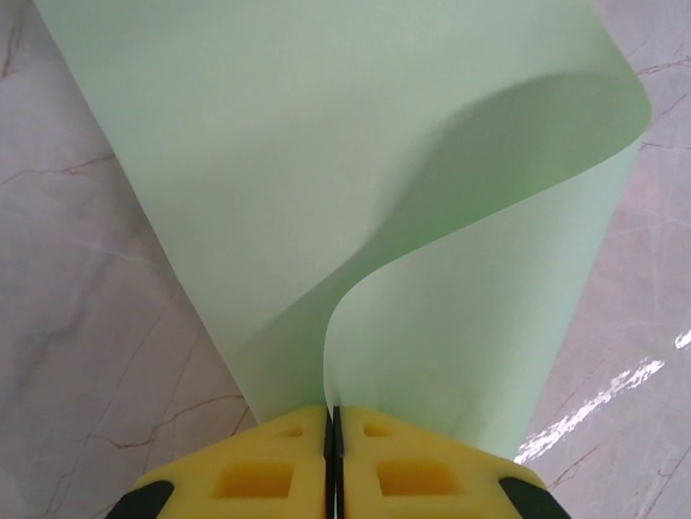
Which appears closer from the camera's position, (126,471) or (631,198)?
(126,471)

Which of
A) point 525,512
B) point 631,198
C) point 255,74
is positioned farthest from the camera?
point 631,198

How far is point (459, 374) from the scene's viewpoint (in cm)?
10.0

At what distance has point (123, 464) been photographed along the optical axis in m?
0.082

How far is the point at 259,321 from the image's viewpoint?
8.6 cm

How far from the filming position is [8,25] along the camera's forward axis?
68 millimetres

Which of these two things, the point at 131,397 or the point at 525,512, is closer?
the point at 525,512

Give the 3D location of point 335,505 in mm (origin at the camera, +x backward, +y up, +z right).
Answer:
(-72, -37, -1)

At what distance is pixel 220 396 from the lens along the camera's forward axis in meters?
0.086

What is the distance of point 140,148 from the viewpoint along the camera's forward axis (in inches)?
2.97

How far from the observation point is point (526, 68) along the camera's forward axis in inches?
3.83

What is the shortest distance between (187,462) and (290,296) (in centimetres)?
3.3

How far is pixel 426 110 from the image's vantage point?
91mm

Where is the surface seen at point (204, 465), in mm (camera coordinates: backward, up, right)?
(-67, -30, -20)

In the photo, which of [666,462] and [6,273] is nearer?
[6,273]

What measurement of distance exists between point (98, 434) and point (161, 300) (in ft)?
0.084

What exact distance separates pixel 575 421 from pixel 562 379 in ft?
0.041

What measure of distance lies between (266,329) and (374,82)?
0.050 meters

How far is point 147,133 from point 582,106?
0.090 meters

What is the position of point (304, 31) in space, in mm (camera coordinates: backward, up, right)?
(-81, 40, -7)

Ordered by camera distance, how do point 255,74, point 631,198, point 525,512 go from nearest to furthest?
1. point 525,512
2. point 255,74
3. point 631,198

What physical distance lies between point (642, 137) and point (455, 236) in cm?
5.5

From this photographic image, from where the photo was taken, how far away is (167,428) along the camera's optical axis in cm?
8.4
